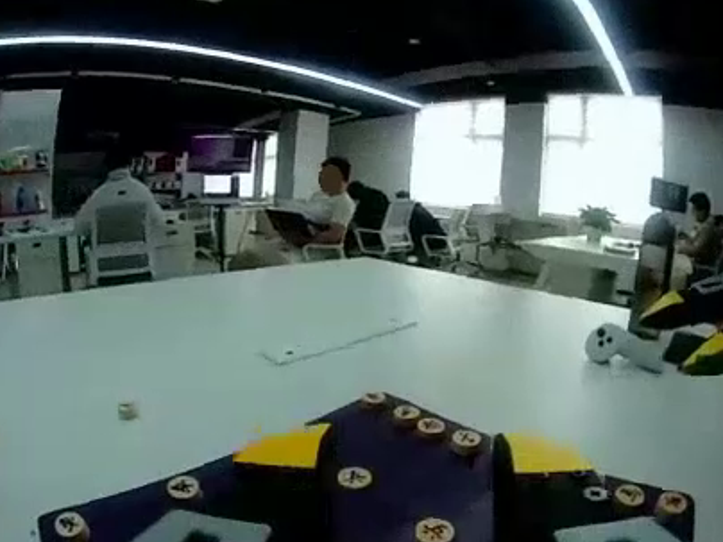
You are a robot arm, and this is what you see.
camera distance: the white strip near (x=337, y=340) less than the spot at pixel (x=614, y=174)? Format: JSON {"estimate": true}
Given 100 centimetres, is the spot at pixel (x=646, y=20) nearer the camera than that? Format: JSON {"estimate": false}
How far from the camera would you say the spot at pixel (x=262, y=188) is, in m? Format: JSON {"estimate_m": 6.821}
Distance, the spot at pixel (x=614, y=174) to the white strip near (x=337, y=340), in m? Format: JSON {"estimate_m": 4.683}
